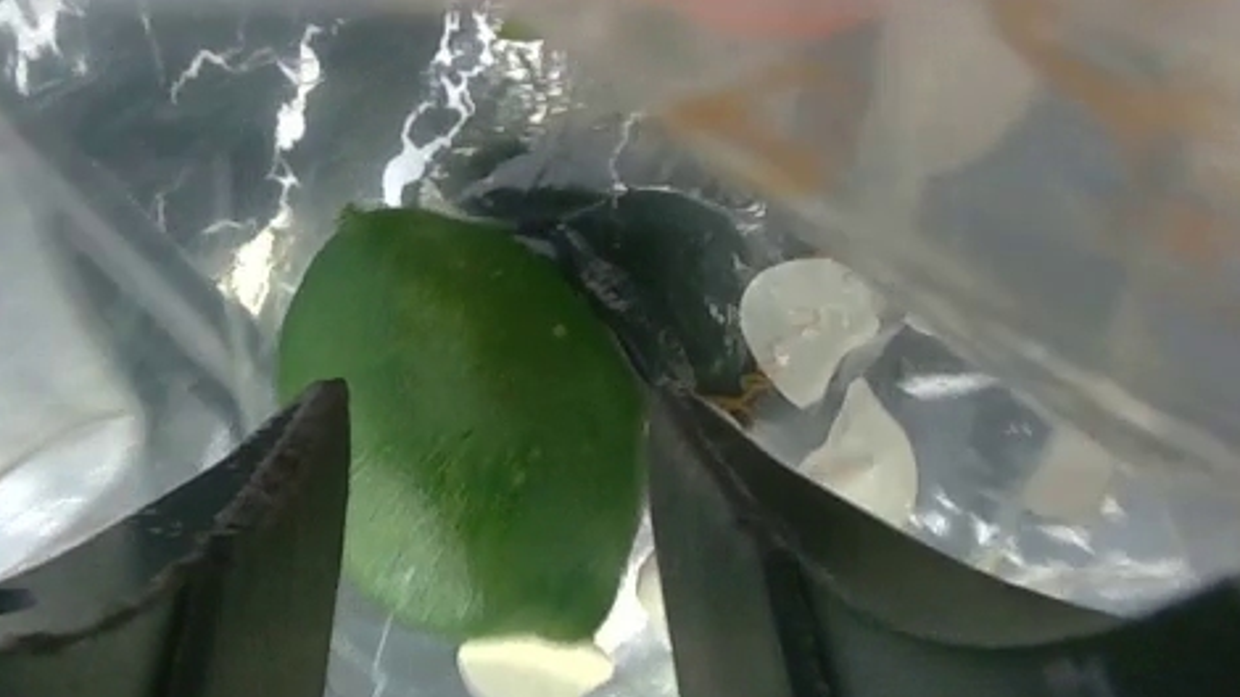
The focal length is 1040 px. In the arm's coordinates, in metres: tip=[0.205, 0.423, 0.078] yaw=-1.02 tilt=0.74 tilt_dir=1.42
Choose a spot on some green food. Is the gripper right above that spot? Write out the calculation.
Green food: at (497, 394)
Where the gripper would land: (692, 244)
Gap right in the picture ≈ -0.015 m
Gap up in the picture ≈ -0.015 m
Picture right, in the arm's axes = (cos(yaw), sin(yaw)) = (cos(-1.02), sin(-1.02)) = (0.523, -0.852)
Picture up, in the arm's axes = (-sin(yaw), cos(yaw)) = (0.852, 0.523)
Move = gap right * picture right + gap up * picture up = -0.015 * (0.523, -0.852) + (-0.015) * (0.852, 0.523) = (-0.021, 0.005) m
New position = tip + move = (0.205, 0.423) + (-0.021, 0.005) = (0.184, 0.428) m
Length of the move = sqrt((-0.021)^2 + 0.005^2) = 0.022 m
Lined up (within 0.02 m)? 0.022 >= 0.02, so no
